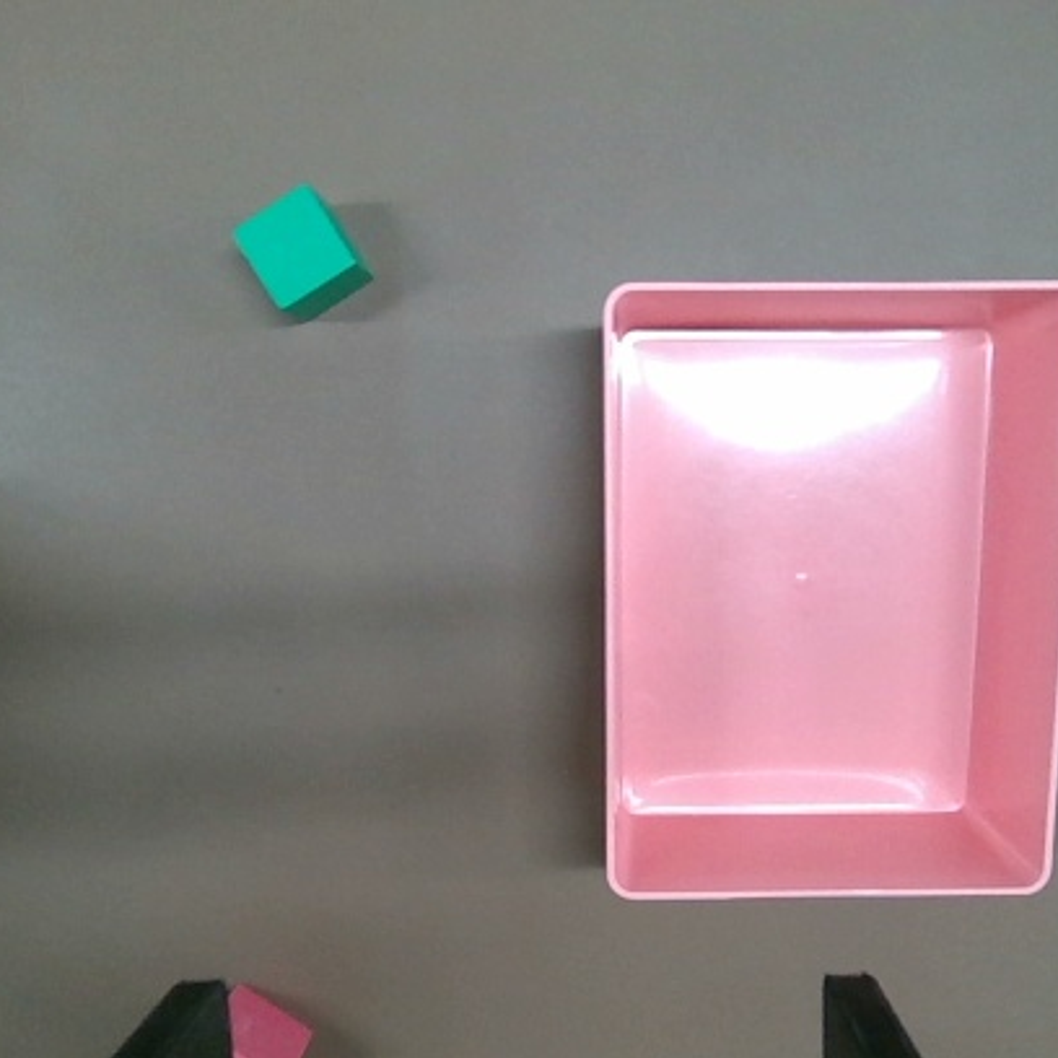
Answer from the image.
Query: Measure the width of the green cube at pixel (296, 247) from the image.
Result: 2.0 inches
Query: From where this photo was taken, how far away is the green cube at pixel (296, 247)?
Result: 20.9 inches
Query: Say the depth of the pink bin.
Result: 23.6 inches
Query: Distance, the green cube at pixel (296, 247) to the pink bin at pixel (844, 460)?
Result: 13.0 inches
